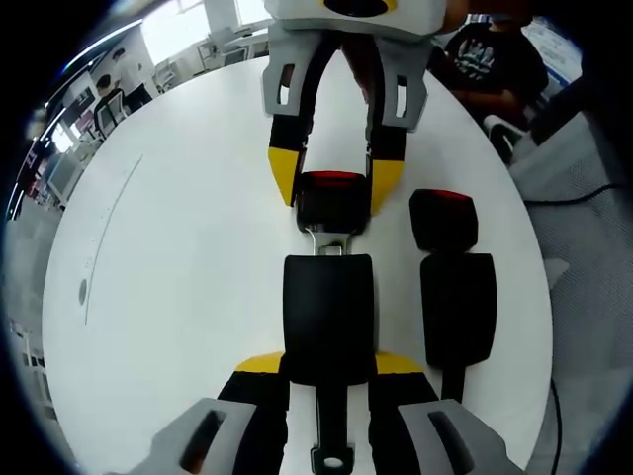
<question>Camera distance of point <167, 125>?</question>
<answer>25.3 centimetres.</answer>
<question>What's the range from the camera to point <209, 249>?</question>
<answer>15.4 centimetres.</answer>
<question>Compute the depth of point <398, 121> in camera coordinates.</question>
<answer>10.3 centimetres.</answer>
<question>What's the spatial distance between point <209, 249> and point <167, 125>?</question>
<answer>32.5 centimetres.</answer>
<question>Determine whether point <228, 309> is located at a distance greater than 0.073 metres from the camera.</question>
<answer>Yes.</answer>
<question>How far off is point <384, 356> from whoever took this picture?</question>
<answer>9.3 centimetres.</answer>
